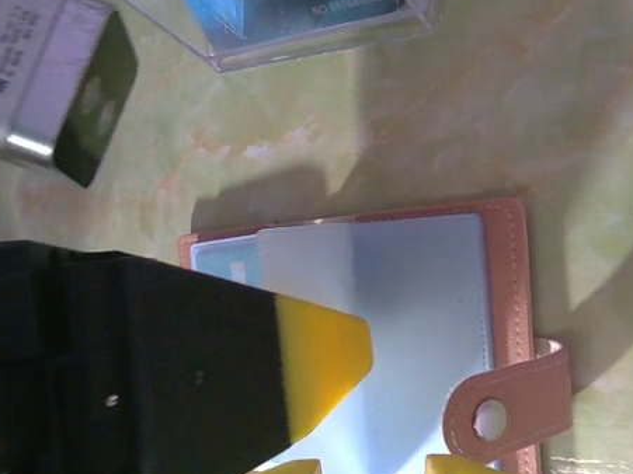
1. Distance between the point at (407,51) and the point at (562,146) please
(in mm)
60 mm
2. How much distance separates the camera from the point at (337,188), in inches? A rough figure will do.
8 in
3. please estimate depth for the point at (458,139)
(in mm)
167 mm
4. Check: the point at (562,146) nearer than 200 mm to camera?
Yes
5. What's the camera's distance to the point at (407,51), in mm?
177 mm
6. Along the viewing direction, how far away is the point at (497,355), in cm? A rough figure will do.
16 cm
